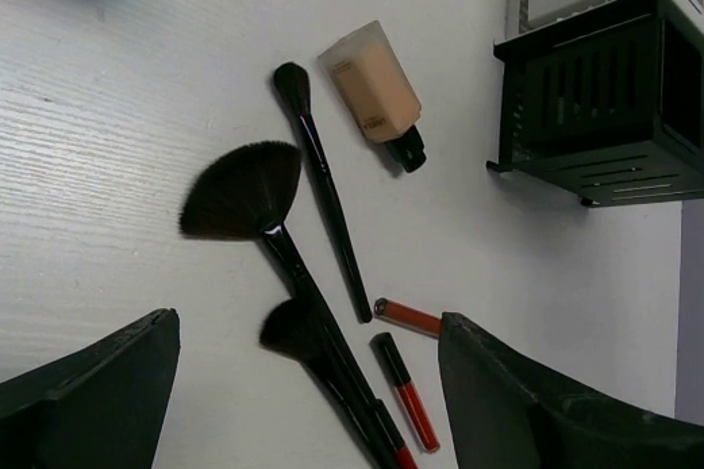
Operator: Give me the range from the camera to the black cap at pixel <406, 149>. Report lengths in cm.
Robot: 36.0 cm
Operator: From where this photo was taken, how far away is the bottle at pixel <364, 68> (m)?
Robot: 0.326 m
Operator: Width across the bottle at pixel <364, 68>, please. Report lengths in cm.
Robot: 4.0 cm
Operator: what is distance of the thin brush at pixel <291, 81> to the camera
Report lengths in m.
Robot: 0.314 m
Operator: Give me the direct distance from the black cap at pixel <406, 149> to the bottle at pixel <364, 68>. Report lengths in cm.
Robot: 6.3 cm
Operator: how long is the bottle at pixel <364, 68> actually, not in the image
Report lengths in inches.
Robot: 3.9 in
